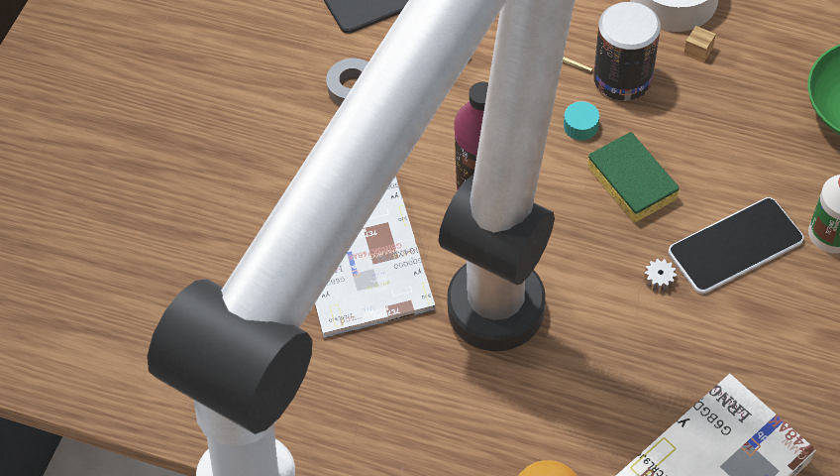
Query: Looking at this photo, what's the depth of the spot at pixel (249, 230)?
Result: 1.72 metres
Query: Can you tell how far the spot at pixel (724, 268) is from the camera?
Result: 1.66 metres
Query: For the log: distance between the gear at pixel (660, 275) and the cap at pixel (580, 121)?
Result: 0.23 metres
